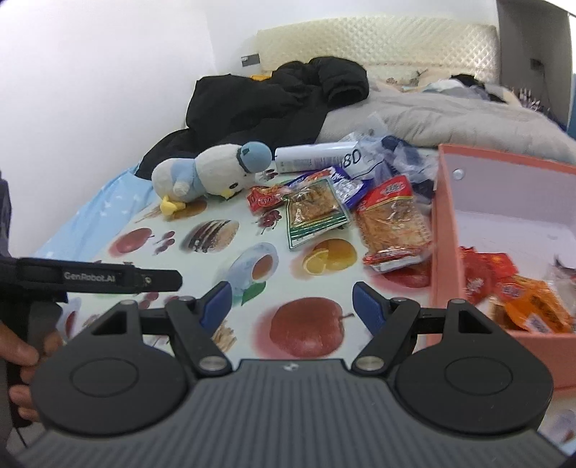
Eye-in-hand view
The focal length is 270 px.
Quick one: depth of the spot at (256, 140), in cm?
Approximately 67 cm.
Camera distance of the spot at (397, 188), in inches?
Roughly 16 in.
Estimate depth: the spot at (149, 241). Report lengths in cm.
Close to 47 cm.
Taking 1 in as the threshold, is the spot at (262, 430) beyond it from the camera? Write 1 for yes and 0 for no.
1
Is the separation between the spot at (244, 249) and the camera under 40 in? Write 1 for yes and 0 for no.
1
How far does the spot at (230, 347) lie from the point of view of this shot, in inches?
Somewhere near 10 in.
